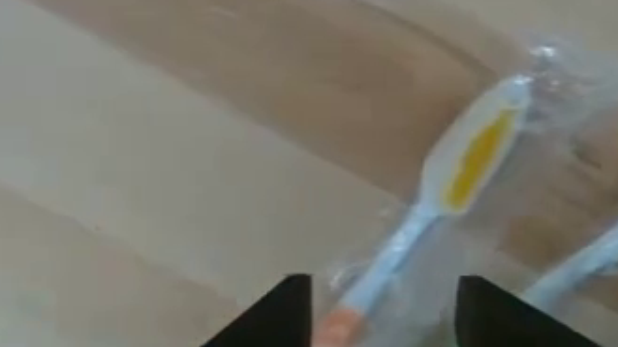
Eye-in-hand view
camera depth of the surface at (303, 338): 8.5 centimeters
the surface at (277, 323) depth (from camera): 8.3 centimeters
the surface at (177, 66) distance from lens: 14.1 centimeters
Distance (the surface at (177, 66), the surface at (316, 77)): 3.2 centimeters
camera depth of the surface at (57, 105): 14.5 centimeters
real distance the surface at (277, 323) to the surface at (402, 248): 7.0 centimeters
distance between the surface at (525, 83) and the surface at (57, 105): 10.8 centimeters
